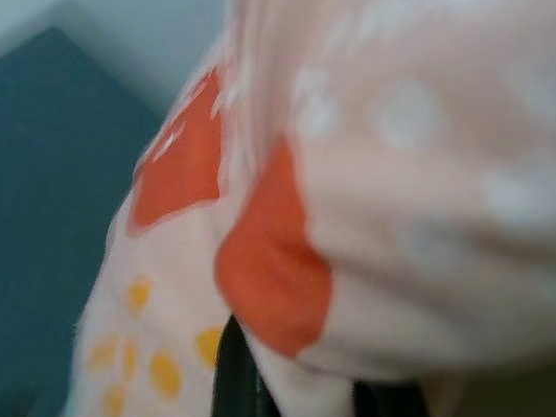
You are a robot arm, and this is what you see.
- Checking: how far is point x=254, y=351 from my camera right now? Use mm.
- The depth is 67 millimeters.
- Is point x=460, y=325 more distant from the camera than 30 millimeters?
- Yep.
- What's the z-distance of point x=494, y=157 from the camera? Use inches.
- The depth is 2.6 inches.
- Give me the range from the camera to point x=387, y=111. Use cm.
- I'd estimate 7.0 centimeters.
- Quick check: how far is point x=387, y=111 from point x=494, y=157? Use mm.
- My estimate is 18 millimeters.
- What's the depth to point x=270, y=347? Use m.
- 0.065 meters from the camera.
